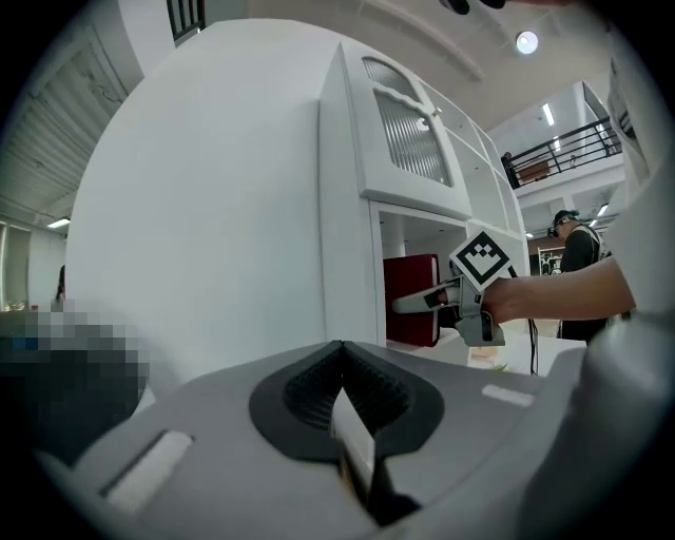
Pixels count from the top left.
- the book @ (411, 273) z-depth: 27.9 cm
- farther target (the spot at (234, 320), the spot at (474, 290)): The spot at (234, 320)
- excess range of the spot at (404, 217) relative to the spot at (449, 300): 4.8 cm
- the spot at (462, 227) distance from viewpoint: 31.4 cm
